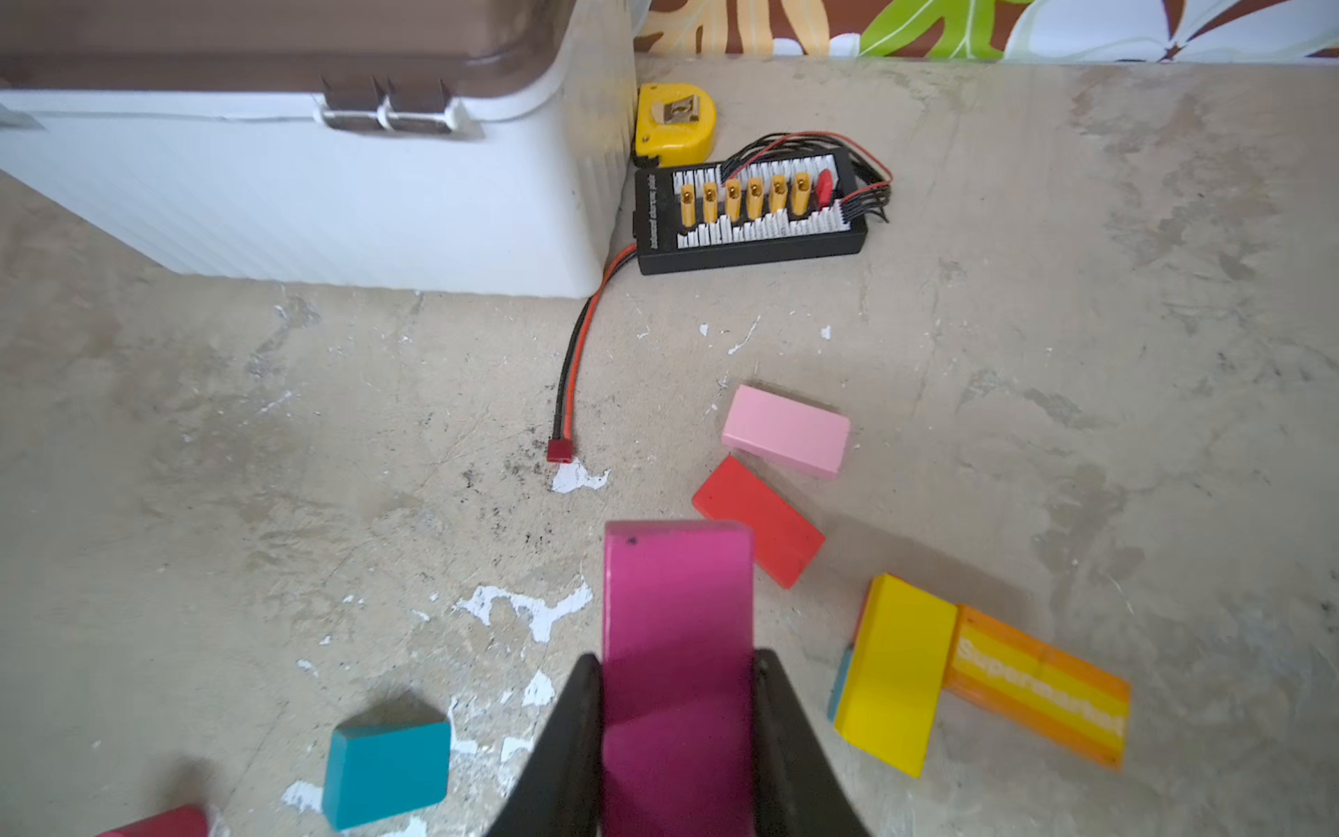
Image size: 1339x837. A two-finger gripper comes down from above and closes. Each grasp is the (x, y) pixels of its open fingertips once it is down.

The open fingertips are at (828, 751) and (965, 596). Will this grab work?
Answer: Yes

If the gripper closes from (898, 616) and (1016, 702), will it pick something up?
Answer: No

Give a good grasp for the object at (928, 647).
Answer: [[941, 725], [968, 595]]

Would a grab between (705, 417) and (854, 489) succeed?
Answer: Yes

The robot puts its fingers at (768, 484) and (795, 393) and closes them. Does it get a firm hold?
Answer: Yes

